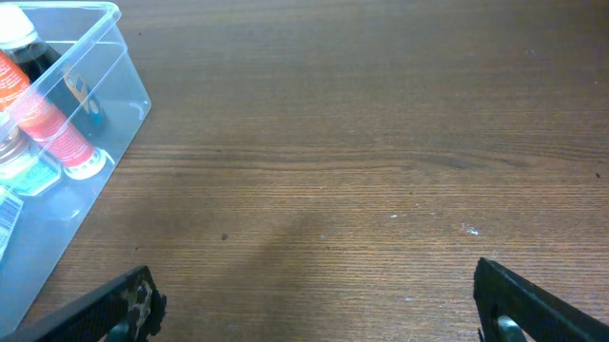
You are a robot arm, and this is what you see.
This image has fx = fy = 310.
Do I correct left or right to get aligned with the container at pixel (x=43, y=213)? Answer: Left.
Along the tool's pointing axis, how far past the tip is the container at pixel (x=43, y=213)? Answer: ~10.8 centimeters.
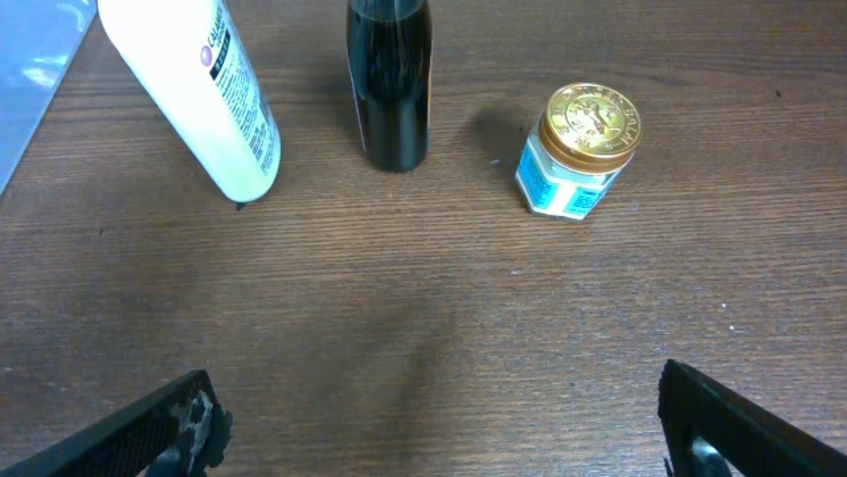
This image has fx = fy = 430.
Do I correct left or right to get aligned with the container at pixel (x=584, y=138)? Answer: Right.
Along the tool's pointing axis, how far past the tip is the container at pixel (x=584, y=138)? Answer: ~9.2 centimeters.
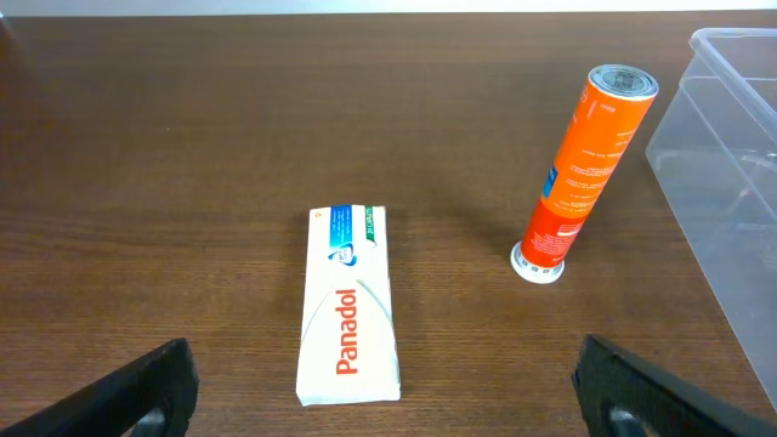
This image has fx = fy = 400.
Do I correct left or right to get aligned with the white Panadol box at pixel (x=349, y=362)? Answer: Left.
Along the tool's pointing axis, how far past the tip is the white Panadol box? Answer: ~7.6 centimeters.
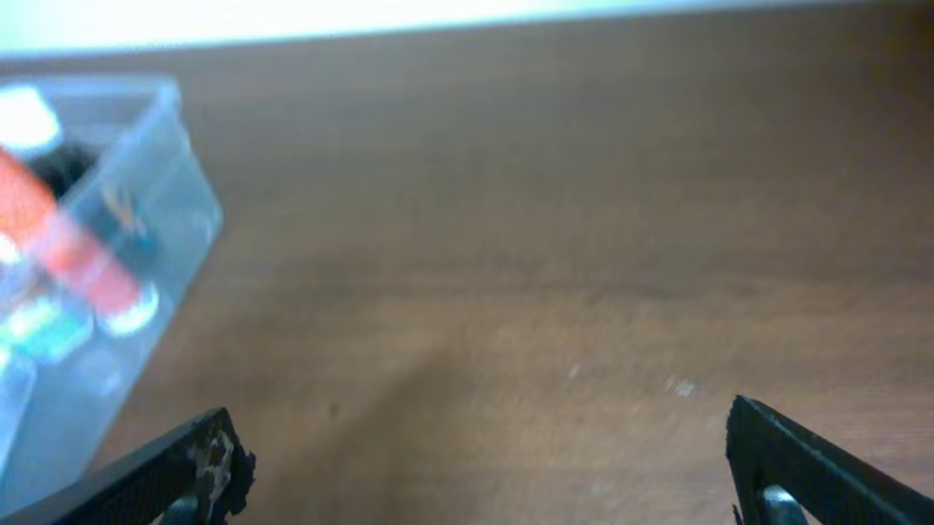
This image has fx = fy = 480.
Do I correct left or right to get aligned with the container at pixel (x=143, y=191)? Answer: Left.
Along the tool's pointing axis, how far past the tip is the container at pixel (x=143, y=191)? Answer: ~18.2 centimeters.
